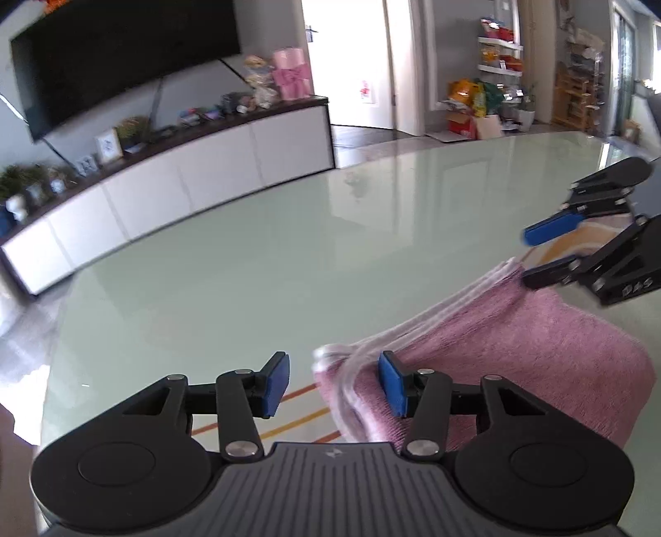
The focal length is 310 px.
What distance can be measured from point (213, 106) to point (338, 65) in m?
1.30

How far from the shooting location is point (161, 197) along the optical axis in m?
1.22

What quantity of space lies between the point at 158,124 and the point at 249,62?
1.848 ft

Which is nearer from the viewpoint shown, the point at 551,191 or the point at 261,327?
the point at 261,327

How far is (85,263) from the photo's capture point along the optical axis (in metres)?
1.18

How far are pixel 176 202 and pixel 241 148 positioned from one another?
389 millimetres

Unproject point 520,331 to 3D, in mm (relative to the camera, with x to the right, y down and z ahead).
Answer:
(120, 31, 173)

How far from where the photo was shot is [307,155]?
1437mm

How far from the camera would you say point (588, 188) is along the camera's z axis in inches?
7.19

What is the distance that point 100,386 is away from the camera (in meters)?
0.22

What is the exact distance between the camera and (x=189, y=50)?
1.03 meters

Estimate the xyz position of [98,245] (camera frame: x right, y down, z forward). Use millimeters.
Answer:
(-1137, -183, 1178)

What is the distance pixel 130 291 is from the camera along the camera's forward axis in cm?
32.2

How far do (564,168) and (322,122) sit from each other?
1.16 metres

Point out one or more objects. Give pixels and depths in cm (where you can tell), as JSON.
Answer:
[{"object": "pale green glass counter", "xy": [289, 256]}, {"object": "dark television", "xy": [124, 58], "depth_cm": 88.9}, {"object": "long white sideboard", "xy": [174, 190], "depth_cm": 123.5}, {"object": "pink towel", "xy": [517, 343], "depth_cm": 16.8}]

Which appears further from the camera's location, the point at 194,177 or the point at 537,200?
the point at 194,177

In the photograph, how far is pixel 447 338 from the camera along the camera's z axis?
0.17m

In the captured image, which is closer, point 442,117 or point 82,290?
point 82,290
